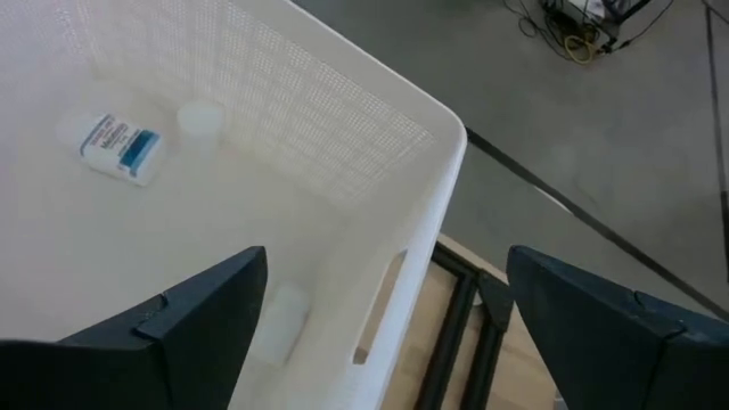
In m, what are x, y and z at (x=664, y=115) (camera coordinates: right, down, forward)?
(2.119, -0.623, 2.568)

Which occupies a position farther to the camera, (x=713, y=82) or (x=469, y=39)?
(x=713, y=82)

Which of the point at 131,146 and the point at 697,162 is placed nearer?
the point at 131,146

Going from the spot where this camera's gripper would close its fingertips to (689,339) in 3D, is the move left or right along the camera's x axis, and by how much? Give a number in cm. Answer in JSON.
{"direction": "right", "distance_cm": 4.1}

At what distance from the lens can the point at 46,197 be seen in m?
0.33

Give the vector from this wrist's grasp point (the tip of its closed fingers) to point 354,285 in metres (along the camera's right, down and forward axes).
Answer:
(-0.017, 0.051, 0.212)

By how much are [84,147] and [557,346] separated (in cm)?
39.4

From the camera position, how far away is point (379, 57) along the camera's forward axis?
181.8 centimetres

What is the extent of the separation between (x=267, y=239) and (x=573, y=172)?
2.07 m

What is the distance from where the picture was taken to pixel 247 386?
34.0cm

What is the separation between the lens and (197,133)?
351mm

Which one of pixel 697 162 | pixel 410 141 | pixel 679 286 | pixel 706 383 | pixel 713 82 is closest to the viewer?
pixel 706 383

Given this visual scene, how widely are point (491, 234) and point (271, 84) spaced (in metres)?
1.50

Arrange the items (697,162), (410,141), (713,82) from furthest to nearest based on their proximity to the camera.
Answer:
(713,82) > (697,162) > (410,141)

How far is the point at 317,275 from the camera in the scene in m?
0.40

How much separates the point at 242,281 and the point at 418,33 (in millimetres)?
2133

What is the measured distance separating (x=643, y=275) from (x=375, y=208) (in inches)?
84.54

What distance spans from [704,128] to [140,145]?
3644 mm

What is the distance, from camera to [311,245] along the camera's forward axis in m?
0.41

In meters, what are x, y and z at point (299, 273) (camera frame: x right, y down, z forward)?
(-0.067, 0.074, 0.394)

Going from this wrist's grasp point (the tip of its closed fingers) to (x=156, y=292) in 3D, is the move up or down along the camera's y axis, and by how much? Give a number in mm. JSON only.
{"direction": "down", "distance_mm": 63}

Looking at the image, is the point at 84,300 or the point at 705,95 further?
the point at 705,95

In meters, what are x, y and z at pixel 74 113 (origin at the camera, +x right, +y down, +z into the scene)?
(-0.287, -0.091, 0.366)

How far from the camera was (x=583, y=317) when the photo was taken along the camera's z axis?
77 mm

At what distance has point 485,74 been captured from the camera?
2.05 m

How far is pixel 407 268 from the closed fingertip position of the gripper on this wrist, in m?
0.14

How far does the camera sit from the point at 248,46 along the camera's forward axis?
0.30 m
